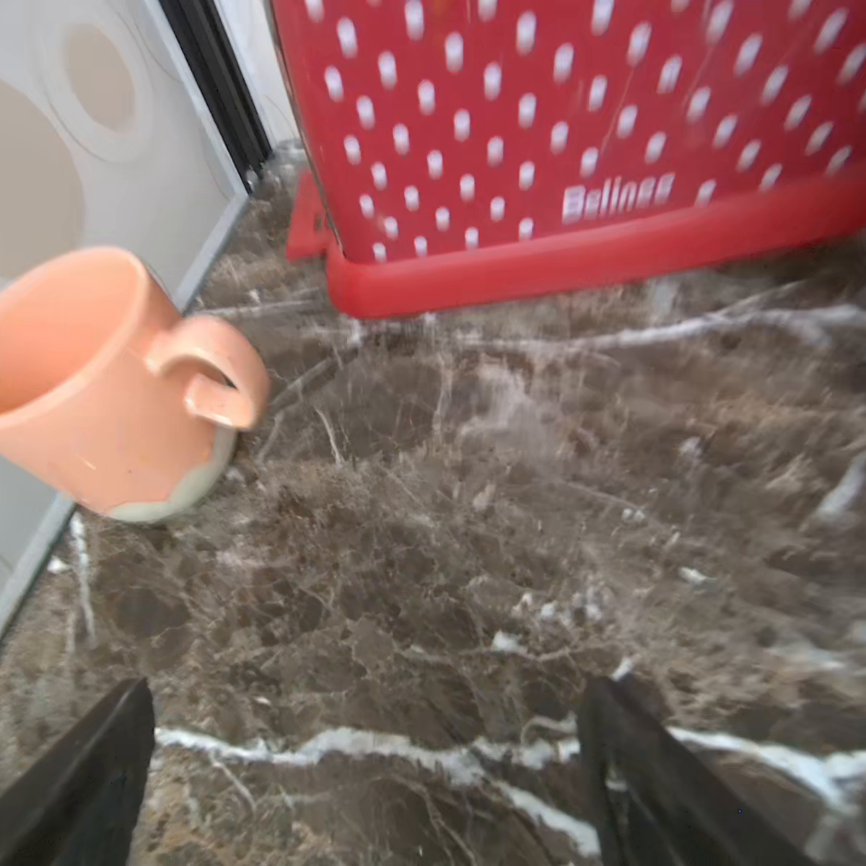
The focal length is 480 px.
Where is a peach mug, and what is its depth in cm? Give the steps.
Position in the image: (141, 374)
Opposite edges: (39, 478), (165, 295)
Apparent size = √((165 - 39)² + (478 - 295)²) = 222 px
Actual size ≈ 8.5 cm
Distance = focal length × actual size / apparent size = 480 × 8.5 / 222 = 18.4 cm
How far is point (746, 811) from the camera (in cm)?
6.4
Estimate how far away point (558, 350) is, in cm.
23.5
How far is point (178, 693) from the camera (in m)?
0.197
